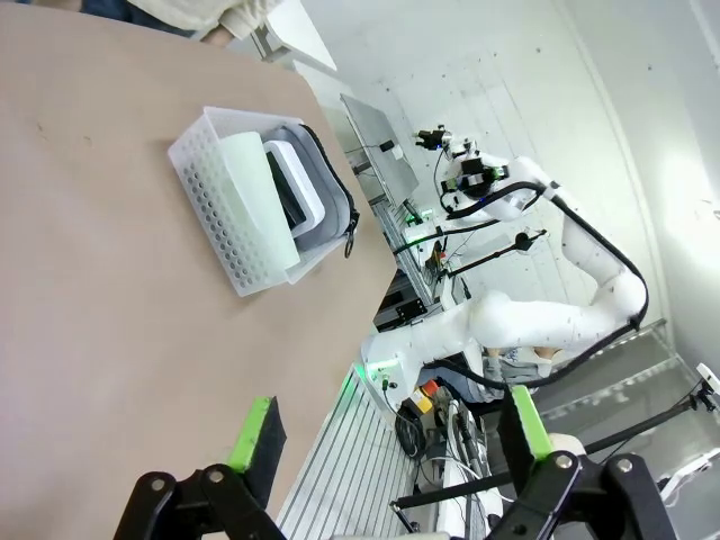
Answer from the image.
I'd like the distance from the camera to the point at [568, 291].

3228 millimeters

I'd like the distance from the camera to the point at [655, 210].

2570 millimeters

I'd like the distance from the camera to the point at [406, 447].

1024 millimeters

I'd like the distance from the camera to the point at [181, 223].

404 millimeters

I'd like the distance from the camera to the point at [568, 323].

793 millimeters

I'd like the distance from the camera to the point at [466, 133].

2835 millimeters

